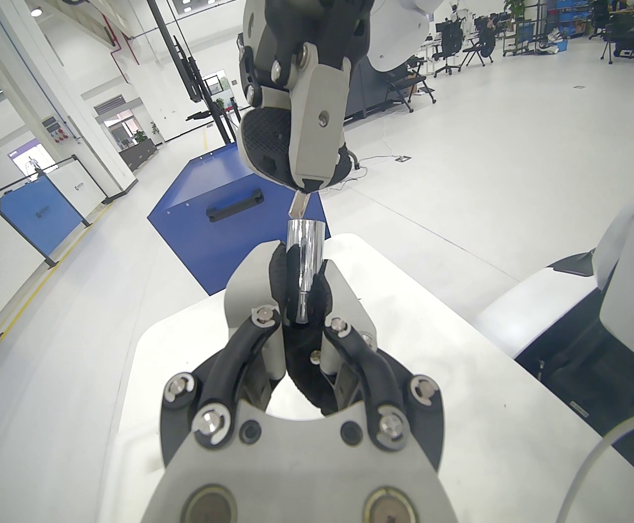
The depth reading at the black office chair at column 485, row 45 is 458.3 cm.
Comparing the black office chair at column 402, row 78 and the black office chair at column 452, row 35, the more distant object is the black office chair at column 452, row 35.
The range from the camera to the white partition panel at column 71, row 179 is 417.8 cm.
